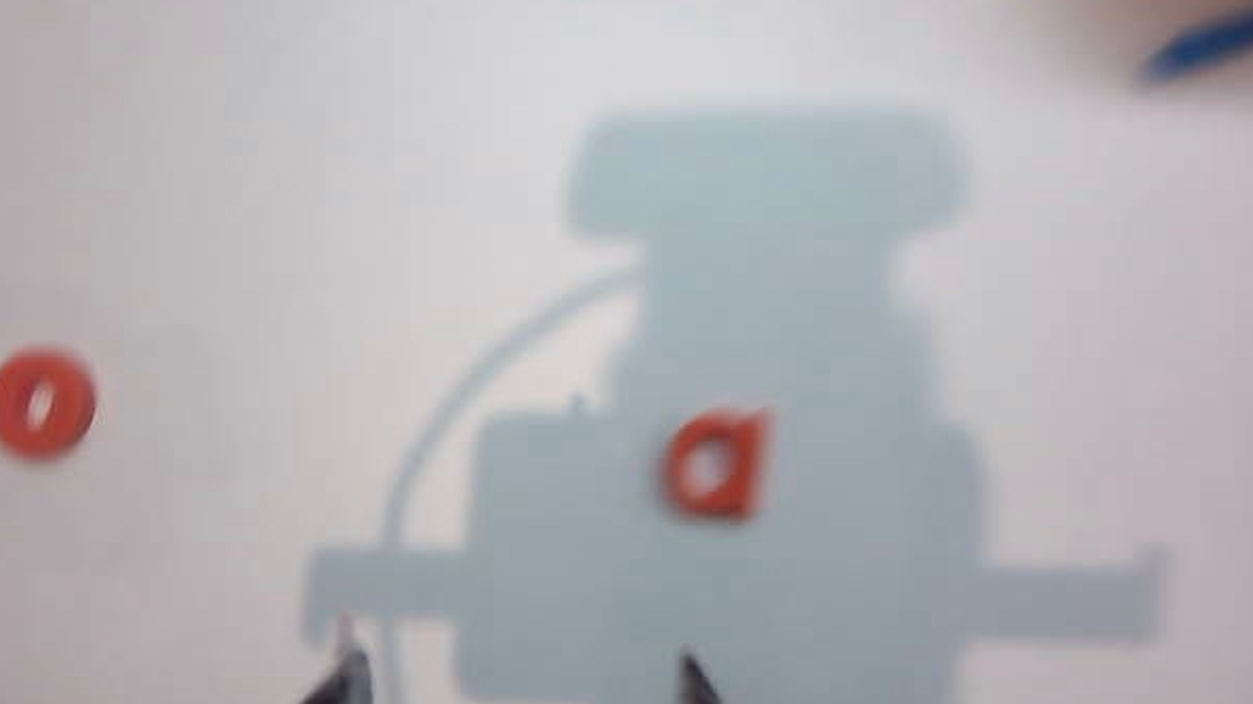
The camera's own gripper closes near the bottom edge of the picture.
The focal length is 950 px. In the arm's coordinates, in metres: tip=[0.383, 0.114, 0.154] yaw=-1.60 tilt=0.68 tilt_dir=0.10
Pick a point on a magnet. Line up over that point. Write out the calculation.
Magnet: pixel (36, 368)
Where the gripper would land: (630, 533)
Gap right in the picture ~ -0.141 m
Gap up in the picture ~ 0.036 m
Picture right, in the arm's axes = (cos(yaw), sin(yaw)) = (cos(-1.60), sin(-1.60)) = (-0.029, -1.000)
Picture up, in the arm's axes = (-sin(yaw), cos(yaw)) = (1.000, -0.029)
Move = gap right * picture right + gap up * picture up = -0.141 * (-0.029, -1.000) + 0.036 * (1.000, -0.029) = (0.040, 0.140) m
Goal = tip + move = (0.383, 0.114) + (0.040, 0.140) = (0.423, 0.254) m
Distance to move = sqrt(0.040**2 + 0.140**2) = 0.146 m
Lined up already (within 0.02 m)? 0.146 >= 0.02, so no
